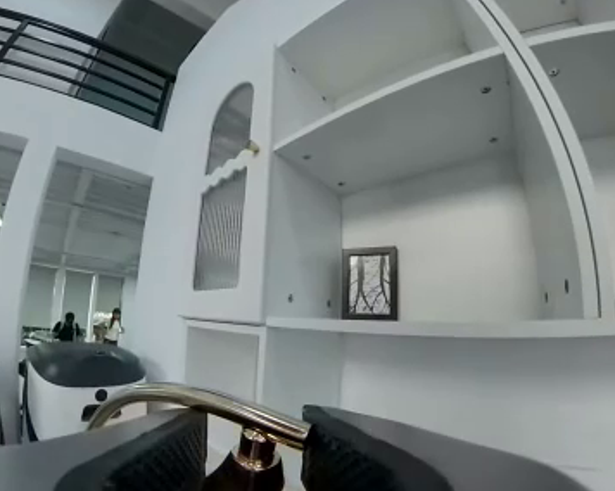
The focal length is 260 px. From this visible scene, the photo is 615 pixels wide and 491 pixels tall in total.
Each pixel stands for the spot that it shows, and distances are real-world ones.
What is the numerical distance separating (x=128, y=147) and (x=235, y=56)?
106.7 centimetres

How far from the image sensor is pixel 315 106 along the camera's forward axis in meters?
0.642

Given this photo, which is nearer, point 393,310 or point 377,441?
point 377,441

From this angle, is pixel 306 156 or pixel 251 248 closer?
pixel 251 248

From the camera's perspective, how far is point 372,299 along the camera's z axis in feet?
1.715

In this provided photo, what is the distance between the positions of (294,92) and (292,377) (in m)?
0.609

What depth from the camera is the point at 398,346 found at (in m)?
0.492

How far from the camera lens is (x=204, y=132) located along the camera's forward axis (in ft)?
2.248

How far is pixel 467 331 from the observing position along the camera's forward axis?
232 millimetres

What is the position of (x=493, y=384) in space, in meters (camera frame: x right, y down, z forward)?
(0.326, 0.222, 0.372)

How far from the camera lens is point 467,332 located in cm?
23.1

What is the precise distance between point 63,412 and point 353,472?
1144mm

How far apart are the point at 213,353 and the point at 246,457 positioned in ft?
1.844

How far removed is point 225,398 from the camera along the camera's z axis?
0.298 ft

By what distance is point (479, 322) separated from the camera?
0.419 m

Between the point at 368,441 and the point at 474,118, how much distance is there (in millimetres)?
471

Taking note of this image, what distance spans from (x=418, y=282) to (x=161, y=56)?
13.613 ft

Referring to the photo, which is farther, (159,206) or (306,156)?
(159,206)

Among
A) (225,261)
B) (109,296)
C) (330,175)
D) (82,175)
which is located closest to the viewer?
(225,261)

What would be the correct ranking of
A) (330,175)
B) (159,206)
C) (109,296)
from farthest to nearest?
(109,296) → (159,206) → (330,175)

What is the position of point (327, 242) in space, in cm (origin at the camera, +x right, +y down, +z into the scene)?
(4.3, -0.6, 57.3)

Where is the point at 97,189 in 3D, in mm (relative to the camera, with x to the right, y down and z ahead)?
(-1972, -606, 2019)

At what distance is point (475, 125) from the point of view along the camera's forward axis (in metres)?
0.390
